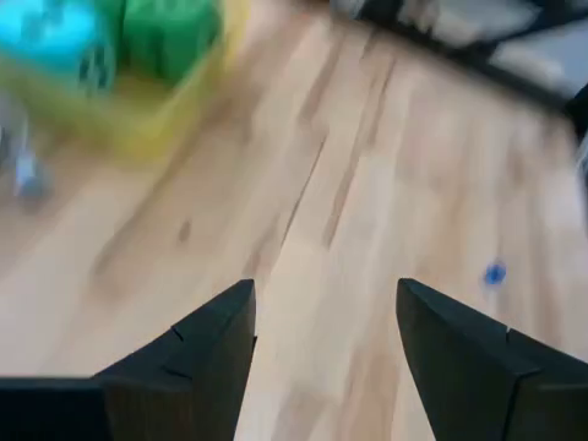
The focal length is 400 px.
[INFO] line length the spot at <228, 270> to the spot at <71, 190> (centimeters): 14.9
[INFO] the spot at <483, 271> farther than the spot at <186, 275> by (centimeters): 9.2
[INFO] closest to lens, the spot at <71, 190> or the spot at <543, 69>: spot at <71, 190>
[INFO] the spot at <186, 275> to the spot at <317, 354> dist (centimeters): 12.3
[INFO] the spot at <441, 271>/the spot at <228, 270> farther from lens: spot at <441, 271>
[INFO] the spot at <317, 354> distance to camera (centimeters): 31.3
